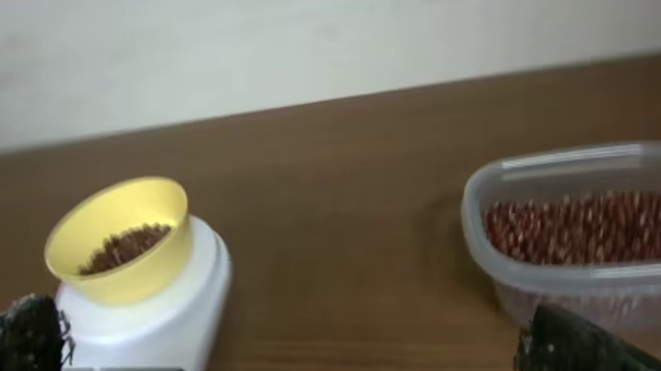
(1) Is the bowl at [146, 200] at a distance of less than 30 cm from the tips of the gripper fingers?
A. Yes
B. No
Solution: B
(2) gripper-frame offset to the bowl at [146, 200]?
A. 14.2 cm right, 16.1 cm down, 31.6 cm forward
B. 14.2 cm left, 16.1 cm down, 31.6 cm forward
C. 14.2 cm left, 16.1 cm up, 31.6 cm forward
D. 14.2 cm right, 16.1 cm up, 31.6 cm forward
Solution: B
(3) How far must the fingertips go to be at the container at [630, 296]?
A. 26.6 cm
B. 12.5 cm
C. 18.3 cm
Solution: A
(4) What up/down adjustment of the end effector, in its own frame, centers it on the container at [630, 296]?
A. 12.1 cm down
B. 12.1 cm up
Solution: A
